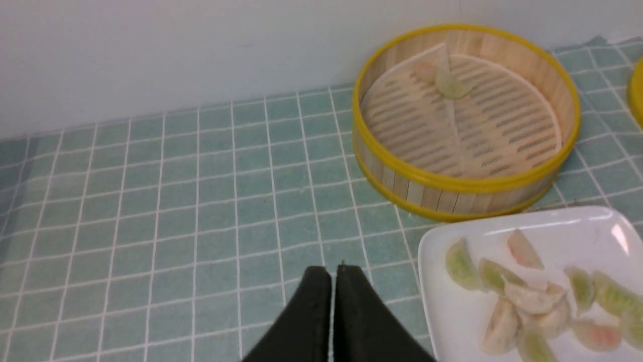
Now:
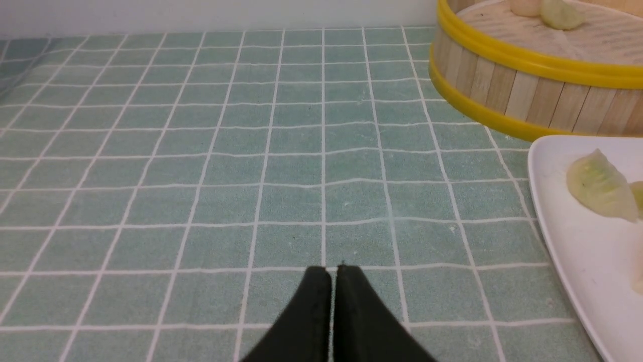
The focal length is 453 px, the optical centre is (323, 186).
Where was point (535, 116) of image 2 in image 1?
[426, 204]
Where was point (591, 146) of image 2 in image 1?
[462, 231]
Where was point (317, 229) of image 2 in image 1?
hidden
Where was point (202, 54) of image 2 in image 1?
[167, 145]
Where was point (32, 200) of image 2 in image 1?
[76, 328]
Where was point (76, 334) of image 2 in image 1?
out of view
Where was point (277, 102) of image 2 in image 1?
[238, 197]
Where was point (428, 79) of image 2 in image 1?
[352, 155]
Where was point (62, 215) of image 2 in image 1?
[100, 340]
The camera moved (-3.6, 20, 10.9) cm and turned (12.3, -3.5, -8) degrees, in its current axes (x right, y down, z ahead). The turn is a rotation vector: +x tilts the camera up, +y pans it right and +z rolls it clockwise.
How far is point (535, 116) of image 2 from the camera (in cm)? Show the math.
In image 1: (426, 204)
Lens distortion: small
With the camera's turn undone = (426, 204) rotated by (-12.3, 3.5, 8) degrees = (449, 322)
Parallax in y = 322 − 116 = 206 px
Pixels from centre = 322 − 186 = 136 px
Depth = (focal length × move down − pixels from centre × move ahead) / parallax = (453 × 20 − 136 × 10.9) / 206 = (9060 − 1482.4) / 206 = 7577.6 / 206 = 36.8 cm
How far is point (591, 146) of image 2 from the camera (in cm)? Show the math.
In image 1: (462, 231)
Lens distortion: small
With the camera's turn undone = (462, 231) rotated by (-12.3, 3.5, 8) degrees = (486, 358)
Parallax in y = 358 − 146 = 212 px
Pixels from centre = 358 − 186 = 172 px
Depth = (focal length × move down − pixels from centre × move ahead) / parallax = (453 × 20 − 172 × 10.9) / 212 = (9060 − 1874.8) / 212 = 7185.2 / 212 = 33.9 cm
